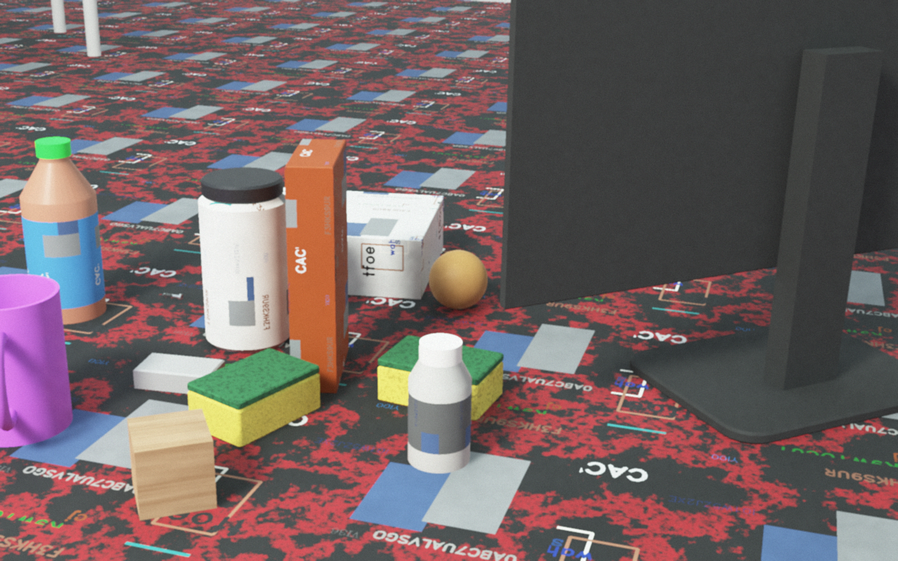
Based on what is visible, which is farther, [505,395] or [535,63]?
[505,395]

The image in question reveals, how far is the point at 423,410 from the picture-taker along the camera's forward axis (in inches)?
31.69

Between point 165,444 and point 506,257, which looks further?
point 506,257

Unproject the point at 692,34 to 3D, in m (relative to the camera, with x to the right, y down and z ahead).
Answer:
(0.172, -0.174, 0.818)

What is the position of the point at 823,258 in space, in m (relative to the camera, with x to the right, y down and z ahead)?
(0.294, -0.017, 0.907)

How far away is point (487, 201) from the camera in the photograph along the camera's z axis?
147.2 centimetres

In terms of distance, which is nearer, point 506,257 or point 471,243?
point 506,257

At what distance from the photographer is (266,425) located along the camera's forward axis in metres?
0.863

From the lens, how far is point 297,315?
91.4 cm

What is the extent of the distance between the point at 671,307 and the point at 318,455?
1.444 ft

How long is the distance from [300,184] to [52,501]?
28.8 centimetres

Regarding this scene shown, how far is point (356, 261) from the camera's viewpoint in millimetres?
1135

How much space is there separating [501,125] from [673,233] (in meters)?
1.051

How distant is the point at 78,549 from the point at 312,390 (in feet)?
0.759

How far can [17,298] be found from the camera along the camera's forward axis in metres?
0.881

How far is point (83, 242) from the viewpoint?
105.0 cm

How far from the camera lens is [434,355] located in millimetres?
796
